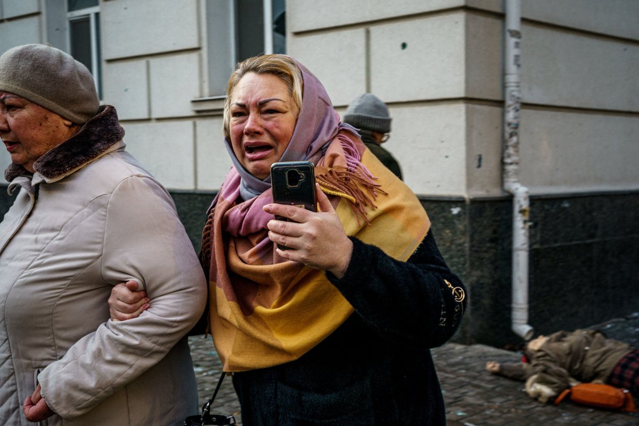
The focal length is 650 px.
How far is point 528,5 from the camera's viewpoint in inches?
217

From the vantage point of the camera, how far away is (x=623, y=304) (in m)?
6.53

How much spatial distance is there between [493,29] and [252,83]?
3.91m

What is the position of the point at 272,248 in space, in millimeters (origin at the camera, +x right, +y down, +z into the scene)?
(-134, 102, 1842)

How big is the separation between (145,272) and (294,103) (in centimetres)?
65

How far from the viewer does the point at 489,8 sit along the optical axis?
5.21 meters

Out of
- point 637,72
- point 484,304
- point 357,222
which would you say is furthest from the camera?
point 637,72

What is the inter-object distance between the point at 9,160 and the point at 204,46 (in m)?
3.80

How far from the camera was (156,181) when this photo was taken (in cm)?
198

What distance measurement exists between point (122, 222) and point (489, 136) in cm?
402

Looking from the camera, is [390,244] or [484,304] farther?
[484,304]

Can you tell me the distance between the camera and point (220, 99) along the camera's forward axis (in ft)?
22.3

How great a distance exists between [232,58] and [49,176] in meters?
5.65

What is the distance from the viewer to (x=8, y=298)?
6.06 ft

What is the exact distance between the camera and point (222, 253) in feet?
6.33

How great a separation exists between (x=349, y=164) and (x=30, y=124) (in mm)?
952

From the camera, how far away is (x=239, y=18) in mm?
7254

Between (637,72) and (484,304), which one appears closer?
(484,304)

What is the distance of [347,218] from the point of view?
1754 millimetres

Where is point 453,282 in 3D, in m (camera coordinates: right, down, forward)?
(0.36, 0.19, 1.75)

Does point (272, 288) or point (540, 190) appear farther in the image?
point (540, 190)

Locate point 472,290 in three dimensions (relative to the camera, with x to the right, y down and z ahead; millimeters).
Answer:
(1208, 613, 5133)

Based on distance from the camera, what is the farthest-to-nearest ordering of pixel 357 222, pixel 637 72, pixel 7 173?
pixel 637 72
pixel 7 173
pixel 357 222
